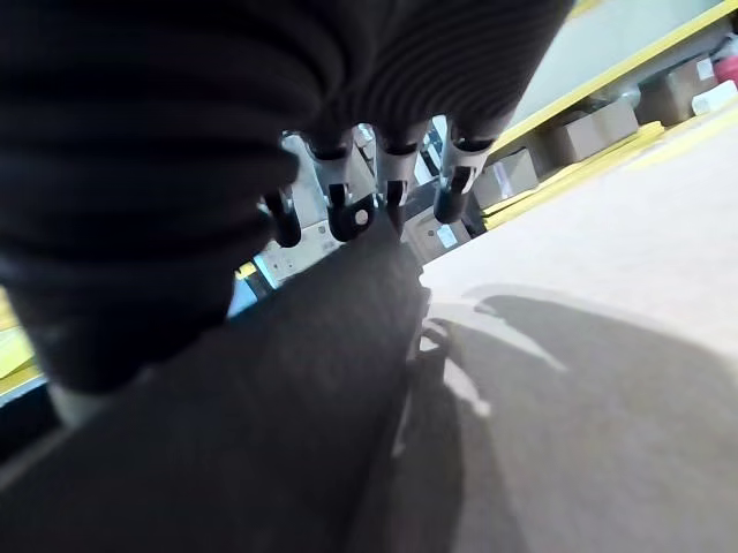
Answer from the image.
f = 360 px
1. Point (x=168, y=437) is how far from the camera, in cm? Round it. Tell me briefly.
Measured from the camera, point (x=168, y=437) is 6 centimetres away.
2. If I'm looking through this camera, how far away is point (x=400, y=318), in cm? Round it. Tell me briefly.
Point (x=400, y=318) is at a depth of 12 centimetres.
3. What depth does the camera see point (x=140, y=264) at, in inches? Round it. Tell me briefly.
From the lens, point (x=140, y=264) is about 2 inches away.
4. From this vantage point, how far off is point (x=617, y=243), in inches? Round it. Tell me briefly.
Along the camera's viewing axis, point (x=617, y=243) is 6 inches out.
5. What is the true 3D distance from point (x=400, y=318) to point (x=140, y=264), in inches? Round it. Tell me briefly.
The vector from point (x=400, y=318) to point (x=140, y=264) has a length of 3 inches.
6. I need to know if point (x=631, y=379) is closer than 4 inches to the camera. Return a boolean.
true
